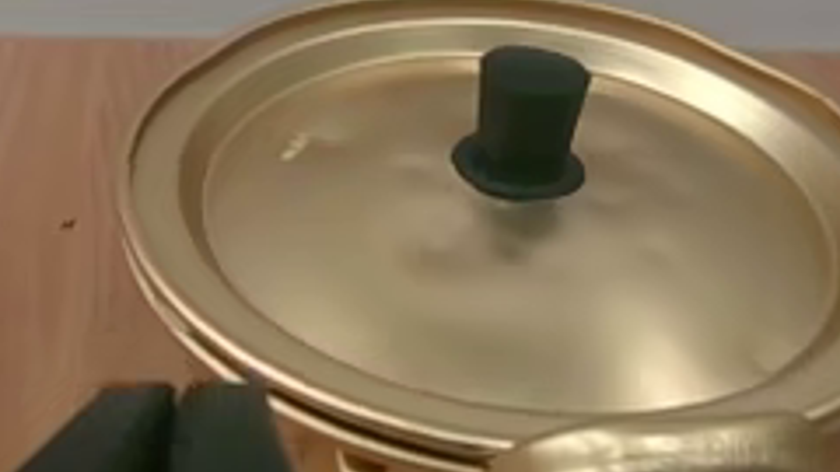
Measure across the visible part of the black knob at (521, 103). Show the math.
Actual size ≈ 3.1 cm
Edges: (515, 197), (526, 47)
Size in pixels = √((526 − 515)² + (197 − 47)²) = 150 px
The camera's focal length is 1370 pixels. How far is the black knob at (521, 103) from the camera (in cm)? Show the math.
Depth = focal length × actual size ÷ size in pixels = 1370 × 3.1 ÷ 150 = 28.3 cm
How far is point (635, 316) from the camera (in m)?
0.252
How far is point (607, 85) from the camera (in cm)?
33.4
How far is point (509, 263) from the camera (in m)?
0.260
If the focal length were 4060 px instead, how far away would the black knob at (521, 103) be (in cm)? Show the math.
Depth = focal length × actual size ÷ size in pixels = 4060 × 3.1 ÷ 150 = 83.9 cm
